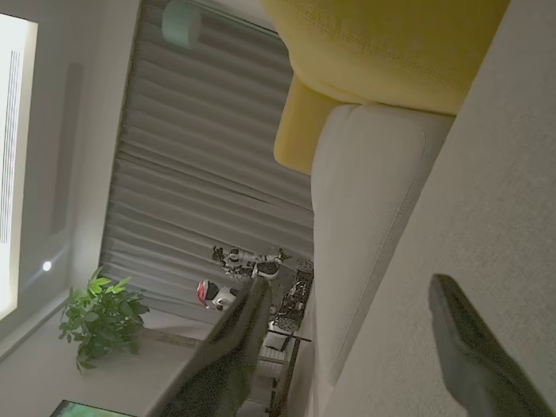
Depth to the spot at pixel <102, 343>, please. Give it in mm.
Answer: approximately 3584 millimetres
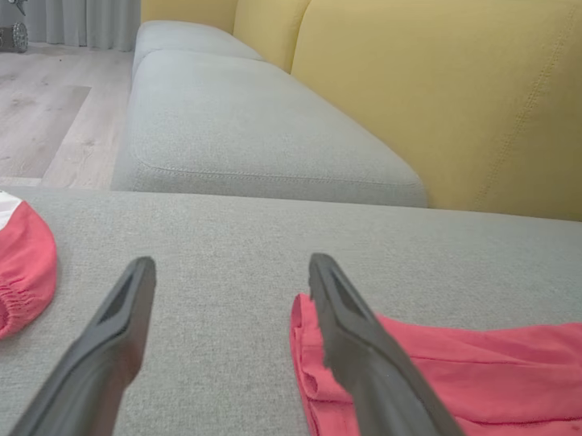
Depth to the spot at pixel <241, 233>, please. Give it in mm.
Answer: approximately 385 millimetres
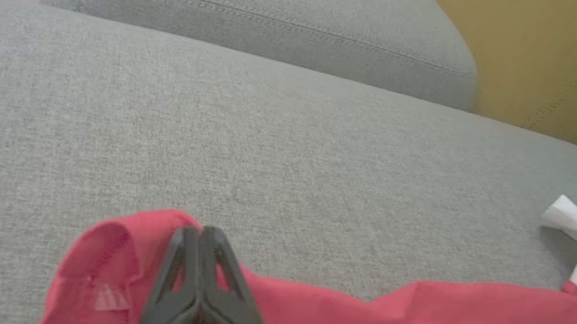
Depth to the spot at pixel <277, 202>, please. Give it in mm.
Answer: approximately 193 millimetres
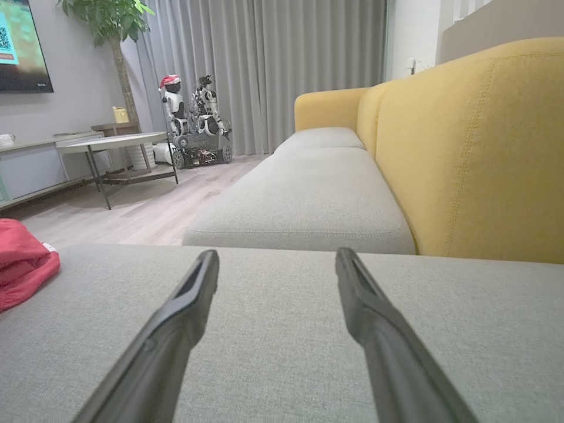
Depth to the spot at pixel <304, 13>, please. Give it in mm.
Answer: approximately 3394 millimetres
